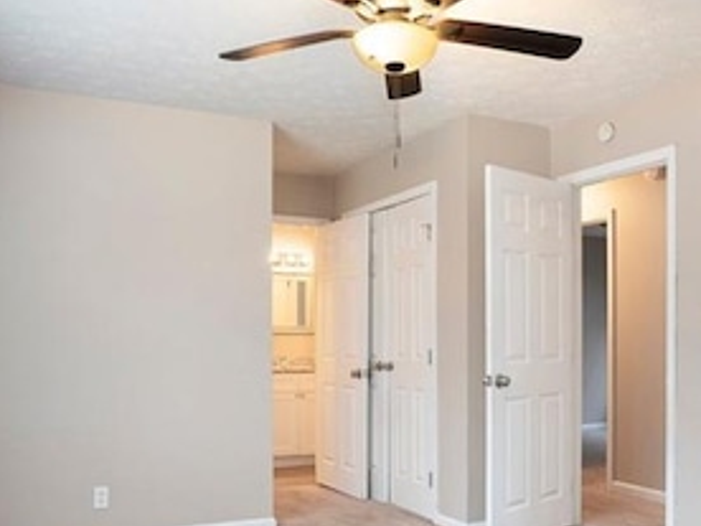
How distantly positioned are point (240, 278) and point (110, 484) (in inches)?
53.5

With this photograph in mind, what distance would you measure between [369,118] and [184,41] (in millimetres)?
1344

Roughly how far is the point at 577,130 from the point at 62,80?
2.78 meters

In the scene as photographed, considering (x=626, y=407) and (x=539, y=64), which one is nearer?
(x=539, y=64)

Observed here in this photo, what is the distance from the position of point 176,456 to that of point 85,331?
2.78ft

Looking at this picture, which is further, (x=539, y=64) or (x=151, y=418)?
(x=151, y=418)

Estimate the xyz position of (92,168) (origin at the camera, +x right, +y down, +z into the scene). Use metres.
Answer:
(-1.36, -0.48, 4.40)

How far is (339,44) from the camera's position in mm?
3580

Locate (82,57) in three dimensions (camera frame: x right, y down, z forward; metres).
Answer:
(-1.21, -0.92, 3.83)

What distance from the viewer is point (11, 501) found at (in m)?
4.06

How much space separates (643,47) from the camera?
11.5 ft

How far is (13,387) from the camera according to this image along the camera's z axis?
4.12 meters

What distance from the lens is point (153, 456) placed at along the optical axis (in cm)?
435

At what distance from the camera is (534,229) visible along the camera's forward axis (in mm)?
4320

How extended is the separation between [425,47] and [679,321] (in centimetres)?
210

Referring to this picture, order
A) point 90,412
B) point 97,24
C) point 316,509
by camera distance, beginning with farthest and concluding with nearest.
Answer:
point 316,509, point 90,412, point 97,24

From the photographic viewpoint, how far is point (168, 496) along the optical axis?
436cm

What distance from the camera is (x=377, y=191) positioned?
17.9ft

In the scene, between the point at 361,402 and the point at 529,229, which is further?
the point at 361,402

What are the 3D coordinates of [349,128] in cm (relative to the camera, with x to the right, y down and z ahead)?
(1, -80, 486)

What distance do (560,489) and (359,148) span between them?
2.56m

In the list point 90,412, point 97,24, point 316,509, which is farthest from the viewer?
point 316,509

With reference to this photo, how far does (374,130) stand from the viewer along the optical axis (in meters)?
4.91
